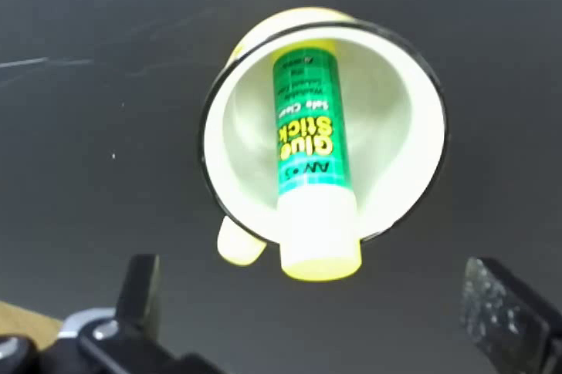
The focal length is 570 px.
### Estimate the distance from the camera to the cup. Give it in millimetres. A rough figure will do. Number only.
199

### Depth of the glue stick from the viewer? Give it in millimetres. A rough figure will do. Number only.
218

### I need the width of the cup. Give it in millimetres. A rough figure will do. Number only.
94

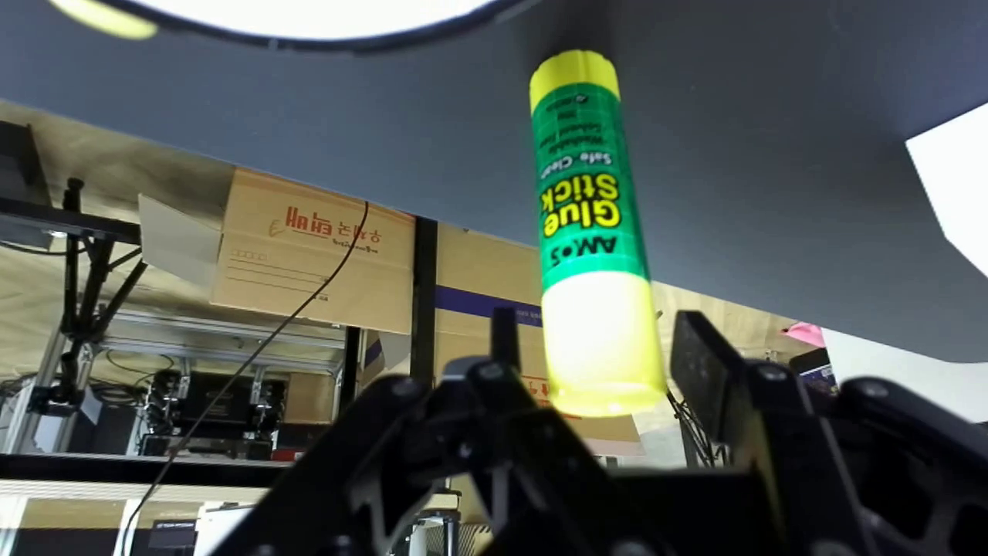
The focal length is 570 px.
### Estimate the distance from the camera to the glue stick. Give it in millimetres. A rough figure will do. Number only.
153

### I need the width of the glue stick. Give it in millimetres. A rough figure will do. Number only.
29

